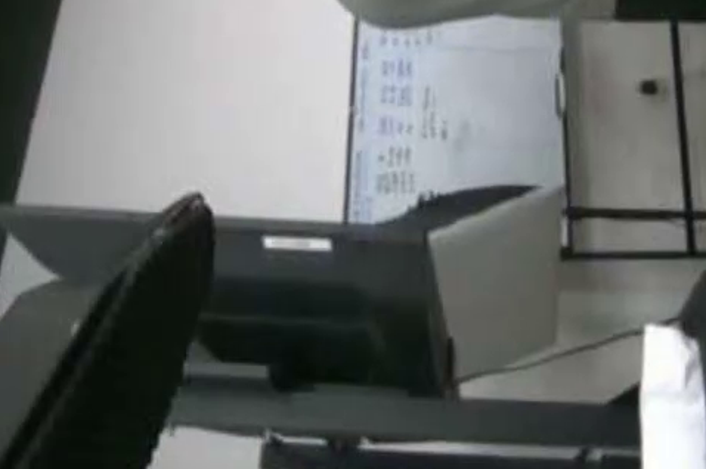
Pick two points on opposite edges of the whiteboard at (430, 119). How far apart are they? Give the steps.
Real span ≈ 94.5 cm
Edge pixels: (350, 121), (561, 118)
Span in pixels = √((561 − 350)² + (121 − 118)²) = 211 px
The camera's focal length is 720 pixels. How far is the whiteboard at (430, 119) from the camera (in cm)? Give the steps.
Distance = focal length × real span / span in pixels = 720 × 94.5 / 211 = 322.5 cm
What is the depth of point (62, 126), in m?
3.398
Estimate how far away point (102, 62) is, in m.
3.488
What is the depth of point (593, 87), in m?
3.555
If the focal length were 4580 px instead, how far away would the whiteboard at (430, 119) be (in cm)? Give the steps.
Distance = focal length × real span / span in pixels = 4580 × 94.5 / 211 = 2051.2 cm
